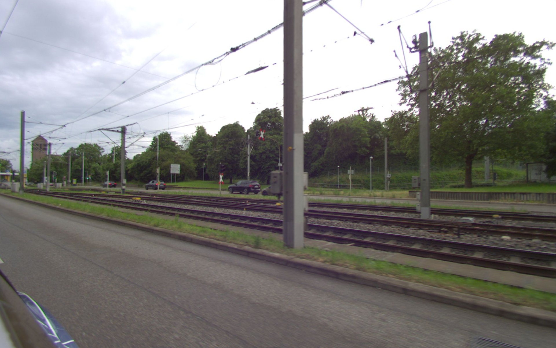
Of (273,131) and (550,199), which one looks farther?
(273,131)

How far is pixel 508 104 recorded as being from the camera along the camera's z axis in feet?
83.2

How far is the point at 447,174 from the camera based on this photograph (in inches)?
2318

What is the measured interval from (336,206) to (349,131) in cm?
4404

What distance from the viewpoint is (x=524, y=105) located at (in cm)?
2509

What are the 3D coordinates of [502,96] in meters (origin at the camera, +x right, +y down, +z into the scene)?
(20.80, -6.73, 26.29)

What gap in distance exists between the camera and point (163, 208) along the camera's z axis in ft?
61.3

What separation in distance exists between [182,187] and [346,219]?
46612mm

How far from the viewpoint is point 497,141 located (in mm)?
26260

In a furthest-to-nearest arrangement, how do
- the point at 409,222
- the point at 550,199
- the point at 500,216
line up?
the point at 550,199 → the point at 500,216 → the point at 409,222

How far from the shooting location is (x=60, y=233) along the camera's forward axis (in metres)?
8.64

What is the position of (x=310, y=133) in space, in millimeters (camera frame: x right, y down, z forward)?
(8899, -9344, 70208)

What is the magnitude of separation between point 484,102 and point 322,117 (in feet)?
134

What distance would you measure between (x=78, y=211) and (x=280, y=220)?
998 cm

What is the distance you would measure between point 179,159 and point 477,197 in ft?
180

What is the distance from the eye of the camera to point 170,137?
7878 centimetres

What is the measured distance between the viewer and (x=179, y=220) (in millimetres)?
11012

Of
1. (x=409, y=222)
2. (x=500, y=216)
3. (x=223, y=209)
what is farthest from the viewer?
(x=223, y=209)

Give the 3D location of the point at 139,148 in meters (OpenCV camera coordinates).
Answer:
(-16.71, -2.98, 36.01)

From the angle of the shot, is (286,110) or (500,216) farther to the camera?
(500,216)

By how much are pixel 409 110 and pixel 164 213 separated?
2982 centimetres

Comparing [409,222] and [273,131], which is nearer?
[409,222]

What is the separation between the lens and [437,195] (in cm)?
2301
